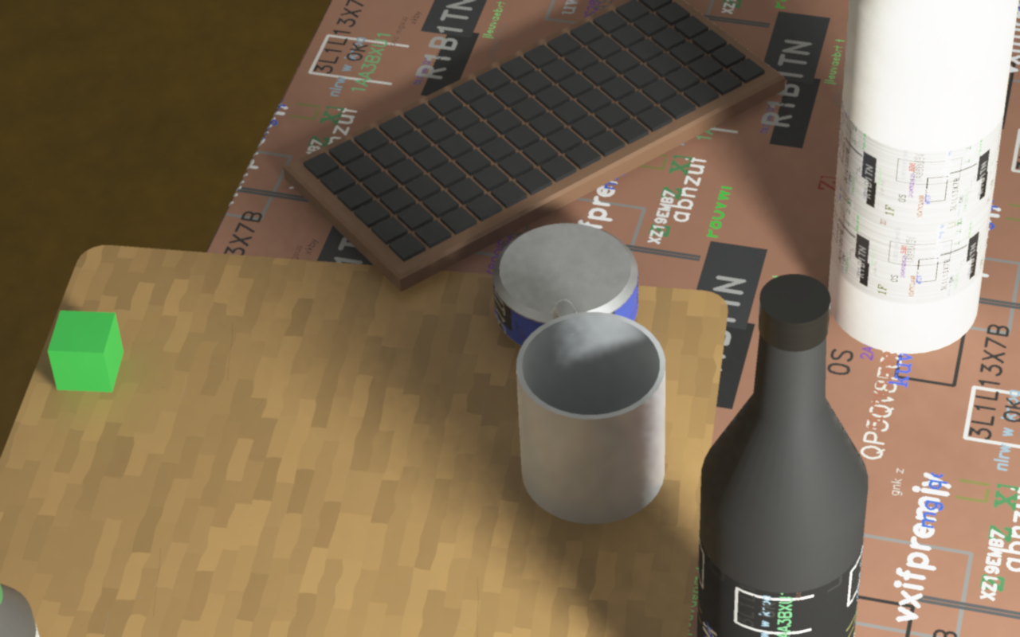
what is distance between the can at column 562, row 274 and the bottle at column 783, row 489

0.38 m

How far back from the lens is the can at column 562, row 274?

1.45 m

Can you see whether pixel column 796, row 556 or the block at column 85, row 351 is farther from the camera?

The block at column 85, row 351

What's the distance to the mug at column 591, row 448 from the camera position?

1.32 m

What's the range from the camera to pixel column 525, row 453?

1.36 m

